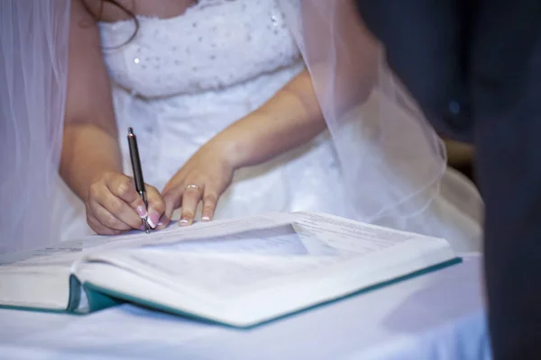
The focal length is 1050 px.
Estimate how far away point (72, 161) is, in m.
1.58
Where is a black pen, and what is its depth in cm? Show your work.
Location: (138, 174)
Opposite edges: (130, 128), (149, 233)
Span in the image = √((149 - 130)² + (233 - 128)²) = 107 px
True span ≈ 13.2 cm
Distance = focal length · true span / span in the image = 1050 · 13.2 / 107 = 129.5 cm
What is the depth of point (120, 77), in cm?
168.6
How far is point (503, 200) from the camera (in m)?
0.73
